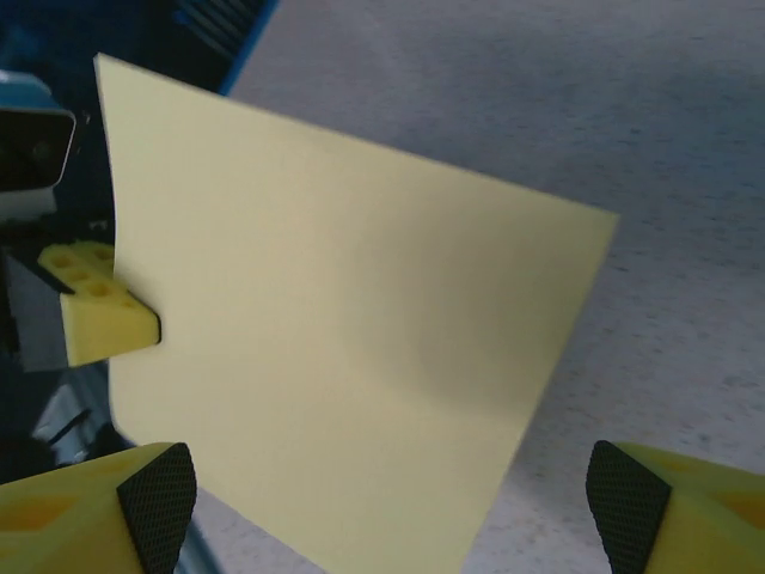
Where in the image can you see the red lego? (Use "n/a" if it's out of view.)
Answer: n/a
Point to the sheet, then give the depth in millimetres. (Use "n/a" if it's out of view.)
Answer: (348, 347), 166 mm
